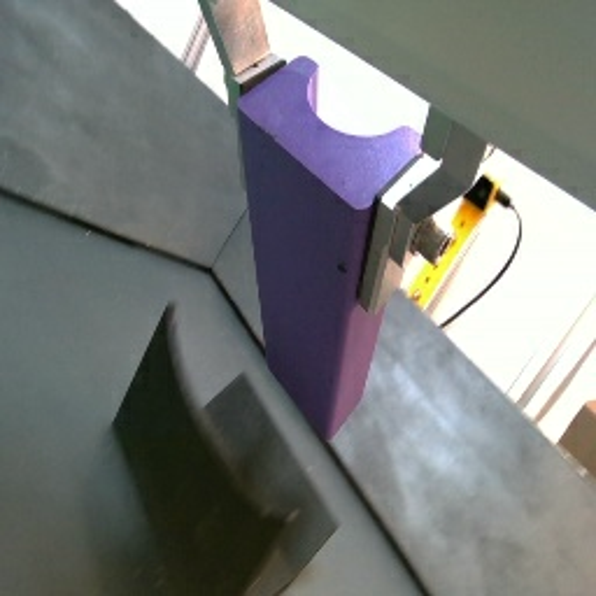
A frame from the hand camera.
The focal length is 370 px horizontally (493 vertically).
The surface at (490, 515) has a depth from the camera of 35.9cm.
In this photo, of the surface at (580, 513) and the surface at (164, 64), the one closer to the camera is the surface at (580, 513).
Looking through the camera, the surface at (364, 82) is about 76.7cm away.
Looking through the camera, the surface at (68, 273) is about 31.3cm away.
